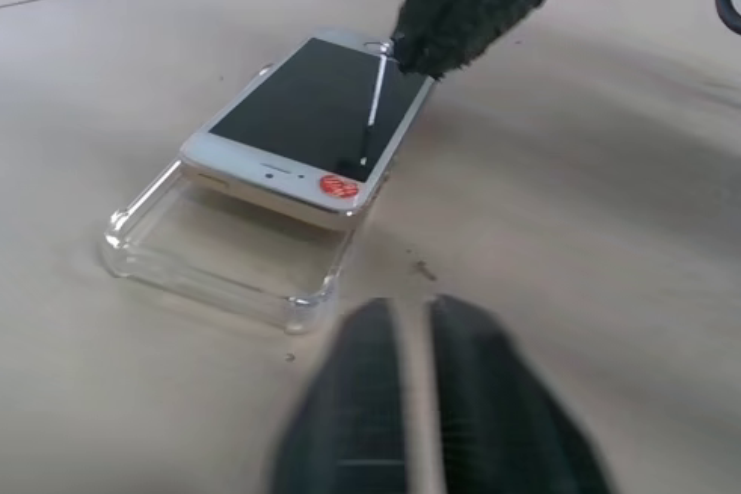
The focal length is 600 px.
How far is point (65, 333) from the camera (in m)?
0.118
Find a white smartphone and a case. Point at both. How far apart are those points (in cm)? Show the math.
White smartphone: pixel (304, 145), depth ≈ 16.7 cm
Case: pixel (207, 245), depth ≈ 14.5 cm
Offset in the image plane ≈ 3.7 cm
Depth offset = 16.7 - 14.5 = 2.2 cm
Total distance = √(offset in the image plane² + depth offset²) = √(3.7² + 2.2²) = 4.3 cm
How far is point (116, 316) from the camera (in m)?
0.124
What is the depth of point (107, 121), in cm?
17.1
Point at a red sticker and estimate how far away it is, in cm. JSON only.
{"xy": [334, 185], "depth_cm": 15.6}
